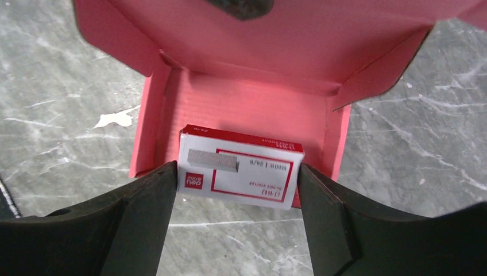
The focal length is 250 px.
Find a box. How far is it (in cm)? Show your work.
Location: (239, 168)
Edge pixels: (178, 157), (296, 177)
Size in pixels = √((296 − 178)² + (177 − 157)²) = 120 px
Physical size ≈ 6.6 cm
Distance = focal length × physical size ÷ size in pixels = 250 × 6.6 ÷ 120 = 13.8 cm
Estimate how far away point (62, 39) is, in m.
0.213
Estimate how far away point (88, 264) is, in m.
0.065
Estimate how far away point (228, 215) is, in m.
0.225
